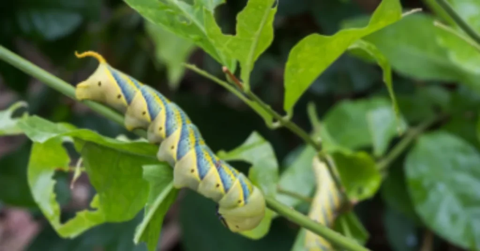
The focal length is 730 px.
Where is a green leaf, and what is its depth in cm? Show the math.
Location: (99, 167)
Endpoints: (18, 124), (146, 197)
Apparent size = sqrt((146 - 18)^2 + (197 - 124)^2) = 147 px
Real size: about 6.2 cm
Depth = focal length * real size / apparent size = 730 * 6.2 / 147 = 30.8 cm
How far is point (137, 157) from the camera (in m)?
0.30
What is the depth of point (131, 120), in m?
0.29
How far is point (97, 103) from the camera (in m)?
0.29
